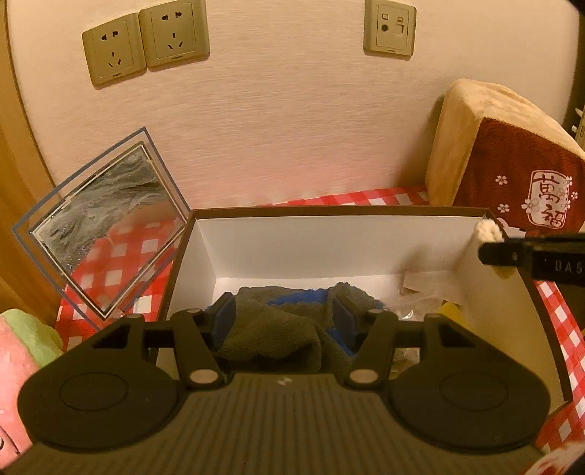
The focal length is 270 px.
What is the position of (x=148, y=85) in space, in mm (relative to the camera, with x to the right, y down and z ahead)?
(-183, -200, 297)

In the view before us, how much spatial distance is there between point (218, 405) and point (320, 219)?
0.238 metres

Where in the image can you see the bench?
(563,329)

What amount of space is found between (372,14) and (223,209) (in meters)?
0.338

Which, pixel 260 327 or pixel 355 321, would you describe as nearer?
pixel 355 321

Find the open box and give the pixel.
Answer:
(329, 234)

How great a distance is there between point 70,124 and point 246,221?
1.052 feet

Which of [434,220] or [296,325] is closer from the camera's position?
[296,325]

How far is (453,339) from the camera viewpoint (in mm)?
75

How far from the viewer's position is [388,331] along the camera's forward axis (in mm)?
84

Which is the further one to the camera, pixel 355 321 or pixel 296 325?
pixel 296 325

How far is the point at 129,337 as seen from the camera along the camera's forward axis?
73mm

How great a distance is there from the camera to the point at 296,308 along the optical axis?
25.9cm

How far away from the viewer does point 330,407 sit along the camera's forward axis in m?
0.050

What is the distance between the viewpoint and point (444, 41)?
1.010 feet

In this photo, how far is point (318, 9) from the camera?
0.885 feet

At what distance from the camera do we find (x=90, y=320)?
0.851 feet

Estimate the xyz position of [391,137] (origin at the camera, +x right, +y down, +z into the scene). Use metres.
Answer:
(0.184, -0.165, 0.426)

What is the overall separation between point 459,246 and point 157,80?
456 mm
